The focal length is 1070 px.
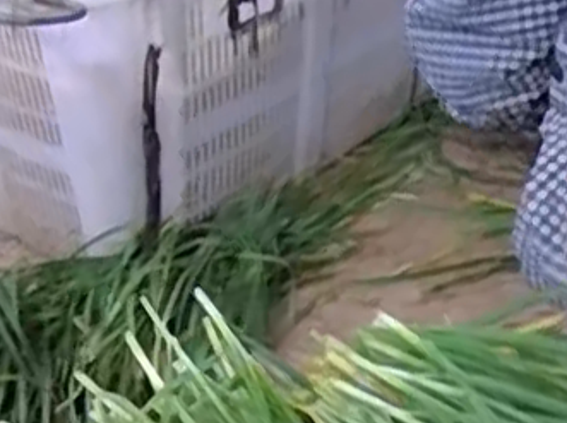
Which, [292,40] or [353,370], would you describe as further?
[292,40]

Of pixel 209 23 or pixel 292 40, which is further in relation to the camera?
pixel 292 40

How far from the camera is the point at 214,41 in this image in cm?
102.5

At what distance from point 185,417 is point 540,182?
352 millimetres

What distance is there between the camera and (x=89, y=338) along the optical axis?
0.97 m

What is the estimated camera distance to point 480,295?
3.712ft

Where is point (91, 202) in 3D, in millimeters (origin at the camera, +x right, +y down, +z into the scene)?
(-190, -8, 1050)

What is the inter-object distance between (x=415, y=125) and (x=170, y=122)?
1.257ft

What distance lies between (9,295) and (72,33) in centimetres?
24.9

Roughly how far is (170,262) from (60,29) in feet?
0.85

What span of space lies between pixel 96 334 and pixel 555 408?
1.756 ft

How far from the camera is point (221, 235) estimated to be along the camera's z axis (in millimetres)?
1065

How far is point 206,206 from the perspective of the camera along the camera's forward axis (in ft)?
3.65

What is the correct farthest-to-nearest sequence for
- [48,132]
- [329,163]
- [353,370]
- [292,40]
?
[329,163], [292,40], [48,132], [353,370]

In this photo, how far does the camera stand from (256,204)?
1129 mm

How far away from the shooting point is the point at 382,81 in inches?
50.16

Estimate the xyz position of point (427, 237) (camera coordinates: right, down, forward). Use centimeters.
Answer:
(16.2, 2.9, 122.7)

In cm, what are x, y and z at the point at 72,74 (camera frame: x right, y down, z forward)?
(-18.5, -12.0, 92.6)

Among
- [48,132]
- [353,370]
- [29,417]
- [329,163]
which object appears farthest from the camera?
[329,163]

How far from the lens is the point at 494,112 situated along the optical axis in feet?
2.88

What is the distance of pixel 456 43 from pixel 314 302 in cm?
35.3

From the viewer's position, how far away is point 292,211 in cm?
115.5
